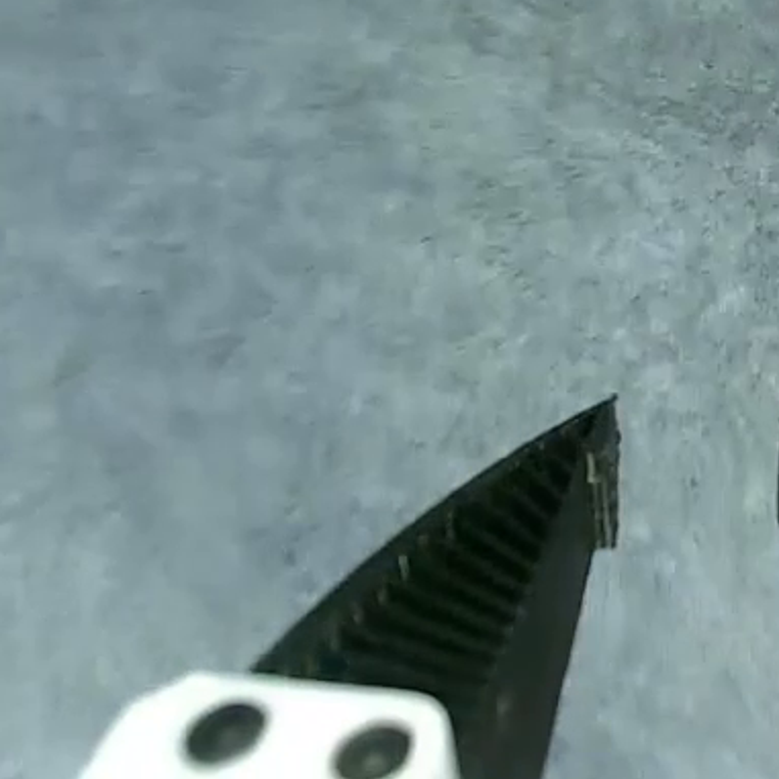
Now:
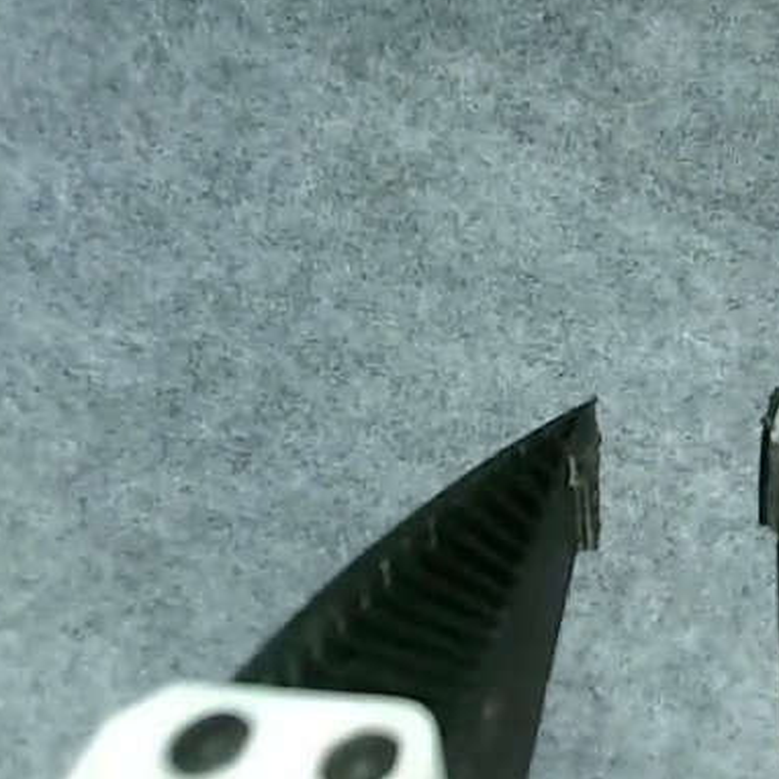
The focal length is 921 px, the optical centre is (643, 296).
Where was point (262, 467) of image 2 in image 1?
[240, 369]
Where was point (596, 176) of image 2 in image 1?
[547, 85]
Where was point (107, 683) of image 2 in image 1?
[95, 581]
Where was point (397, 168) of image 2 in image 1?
[361, 79]
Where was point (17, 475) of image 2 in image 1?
[10, 379]
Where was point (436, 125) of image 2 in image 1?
[398, 38]
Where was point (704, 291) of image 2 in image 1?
[650, 192]
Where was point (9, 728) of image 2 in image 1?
[2, 628]
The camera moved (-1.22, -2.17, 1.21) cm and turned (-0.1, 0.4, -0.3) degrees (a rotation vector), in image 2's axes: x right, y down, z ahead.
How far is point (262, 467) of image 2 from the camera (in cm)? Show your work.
Same point in image 1: (240, 369)
Lens distortion: small
With the camera's turn undone = (240, 369) rotated by (0.1, -0.4, 0.3) degrees = (232, 365)
Disparity in y = 365 - 467 = -102 px
Pixels from centre = 365 - 296 = 69 px
Depth = (focal length * move down - pixels from centre * move ahead) / disparity = (921 * (-2.17) - 69 * 1.21) / (-102) = (-1998.57 - 83.49) / (-102) = -2082.06 / (-102) = 20.4 cm
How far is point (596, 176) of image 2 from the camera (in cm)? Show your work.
Same point in image 1: (547, 85)
Lens distortion: small
With the camera's turn undone = (547, 85) rotated by (0.1, -0.4, 0.3) degrees = (542, 83)
Disparity in y = 83 - 176 = -93 px
Pixels from centre = 83 - 296 = -213 px
Depth = (focal length * move down - pixels from centre * move ahead) / disparity = (921 * (-2.17) - (-213) * 1.21) / (-93) = (-1998.57 - (-257.73)) / (-93) = -1740.84 / (-93) = 18.7 cm
